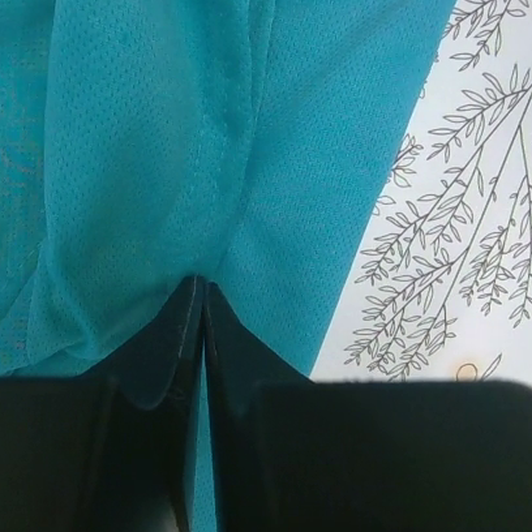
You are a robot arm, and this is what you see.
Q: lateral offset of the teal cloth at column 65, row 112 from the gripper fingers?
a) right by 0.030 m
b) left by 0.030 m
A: b)
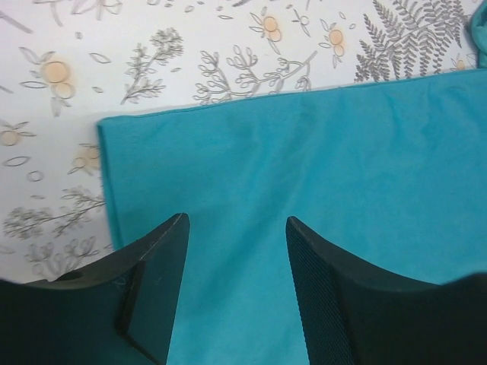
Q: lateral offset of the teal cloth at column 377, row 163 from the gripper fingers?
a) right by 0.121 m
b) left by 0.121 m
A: a)
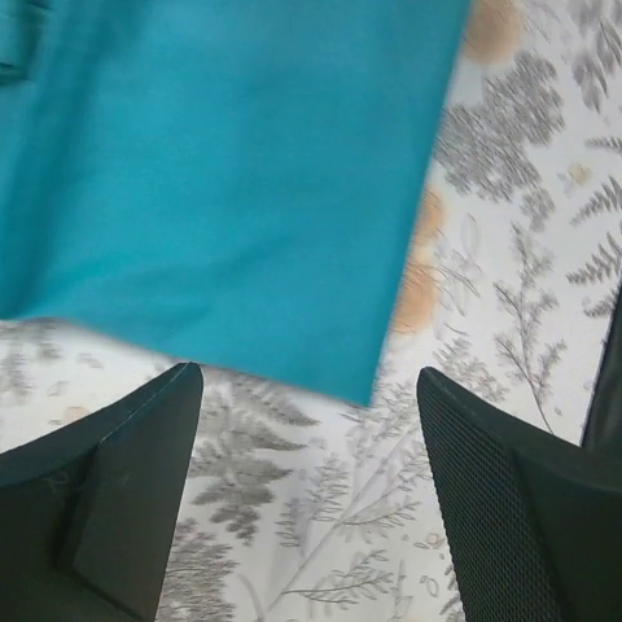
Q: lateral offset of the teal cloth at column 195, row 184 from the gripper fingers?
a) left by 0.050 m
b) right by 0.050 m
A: a)
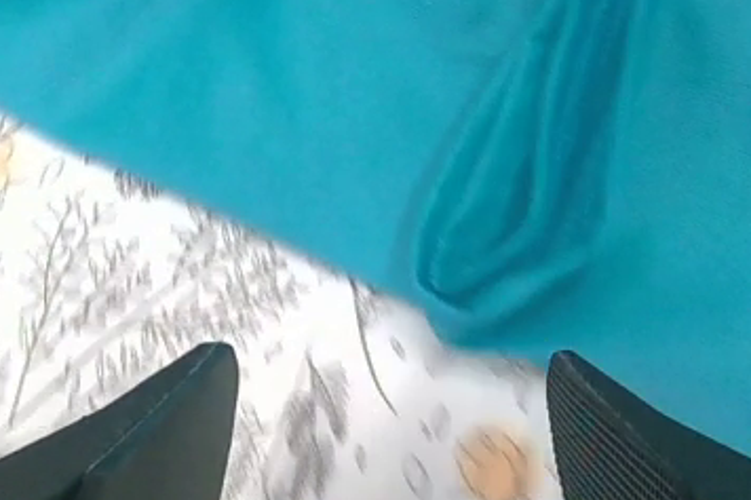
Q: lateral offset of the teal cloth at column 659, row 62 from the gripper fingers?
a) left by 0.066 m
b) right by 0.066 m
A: b)
